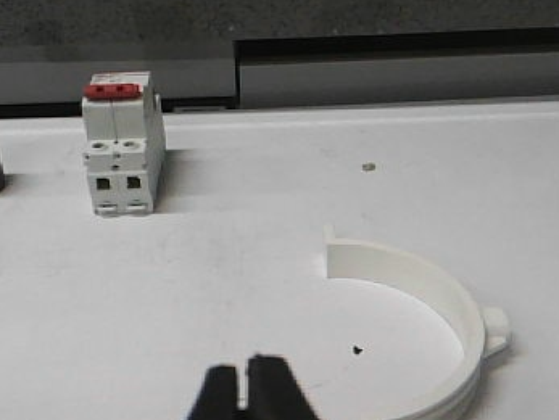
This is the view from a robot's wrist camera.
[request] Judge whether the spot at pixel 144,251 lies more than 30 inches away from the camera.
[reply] No
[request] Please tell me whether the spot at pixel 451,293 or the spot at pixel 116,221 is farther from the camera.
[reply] The spot at pixel 116,221
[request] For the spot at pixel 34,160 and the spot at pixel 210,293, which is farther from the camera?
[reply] The spot at pixel 34,160
